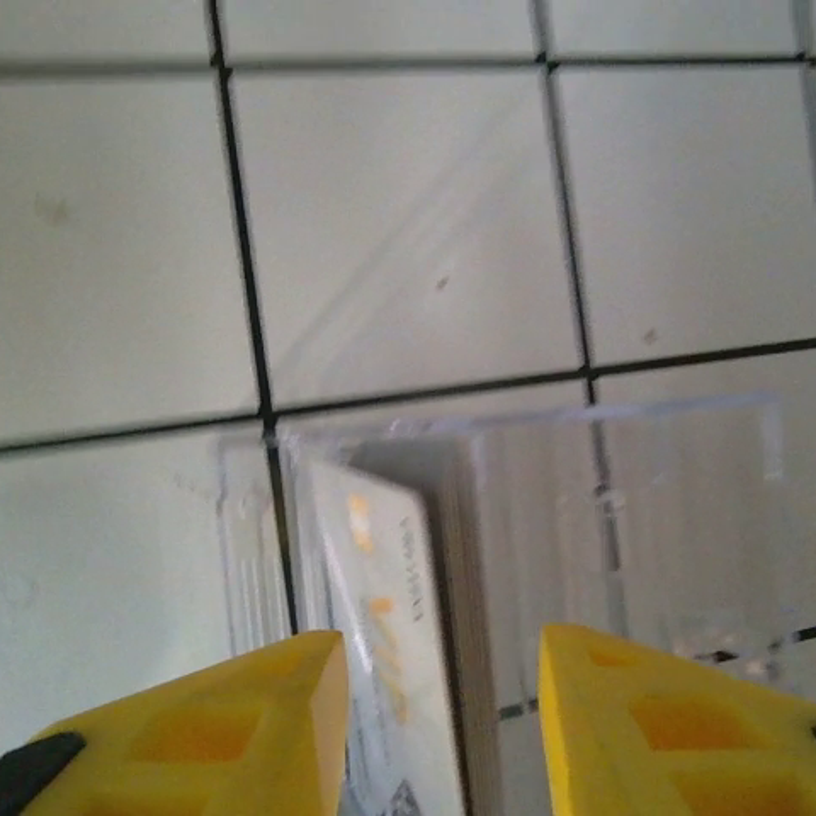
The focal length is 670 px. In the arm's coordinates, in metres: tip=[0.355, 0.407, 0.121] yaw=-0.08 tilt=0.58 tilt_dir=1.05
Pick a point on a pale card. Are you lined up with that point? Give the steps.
Pale card: pixel (385, 629)
Going straight down, the gripper lands at: (390, 609)
Gap right in the image ≈ 0.002 m
Gap up in the image ≈ -0.007 m
Image right, in the arm's axes = (cos(yaw), sin(yaw)) = (cos(-0.08), sin(-0.08)) = (0.997, -0.080)
Image up, in the arm's axes = (-sin(yaw), cos(yaw)) = (0.080, 0.997)
Move = gap right × image right + gap up × image up = 0.002 × (0.997, -0.080) + (-0.007) × (0.080, 0.997) = (0.001, -0.007) m
Goal = tip + move = (0.355, 0.407) + (0.001, -0.007) = (0.356, 0.400) m
Length of the move = √(0.001² + (-0.007)²) = 0.007 m
Lined up (within 0.02 m)? 0.007 < 0.02, so yes
